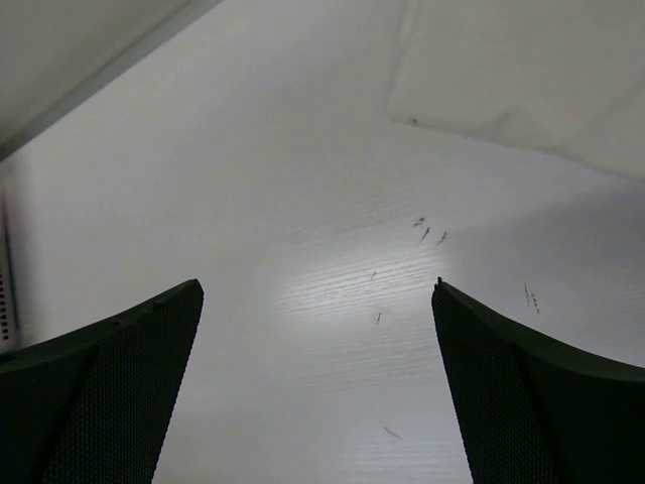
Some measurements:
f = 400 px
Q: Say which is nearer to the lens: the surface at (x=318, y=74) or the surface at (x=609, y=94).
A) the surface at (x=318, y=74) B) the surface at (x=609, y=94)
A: B) the surface at (x=609, y=94)
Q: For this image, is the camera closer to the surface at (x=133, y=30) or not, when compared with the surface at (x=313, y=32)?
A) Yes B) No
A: B) No
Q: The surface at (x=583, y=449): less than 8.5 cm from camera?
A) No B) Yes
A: B) Yes
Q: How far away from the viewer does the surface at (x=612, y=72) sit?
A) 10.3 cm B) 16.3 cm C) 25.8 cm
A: C) 25.8 cm
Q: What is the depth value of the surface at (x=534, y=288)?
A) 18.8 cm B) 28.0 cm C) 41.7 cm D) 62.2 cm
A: B) 28.0 cm
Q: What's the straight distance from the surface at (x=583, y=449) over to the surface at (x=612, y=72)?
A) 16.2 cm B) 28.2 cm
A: B) 28.2 cm
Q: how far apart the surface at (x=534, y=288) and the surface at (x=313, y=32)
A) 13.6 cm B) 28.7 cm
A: B) 28.7 cm
